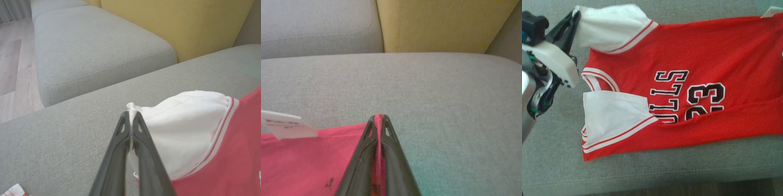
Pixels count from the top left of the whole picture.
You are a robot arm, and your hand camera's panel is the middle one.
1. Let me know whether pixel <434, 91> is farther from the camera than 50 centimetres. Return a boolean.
False
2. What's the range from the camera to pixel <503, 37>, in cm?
About 39.7 centimetres.
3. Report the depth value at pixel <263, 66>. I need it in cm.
22.8 centimetres, roughly.
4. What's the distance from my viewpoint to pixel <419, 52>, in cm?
It's about 39.6 centimetres away.
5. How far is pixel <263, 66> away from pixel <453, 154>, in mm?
339 millimetres
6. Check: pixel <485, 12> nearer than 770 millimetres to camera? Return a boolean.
True
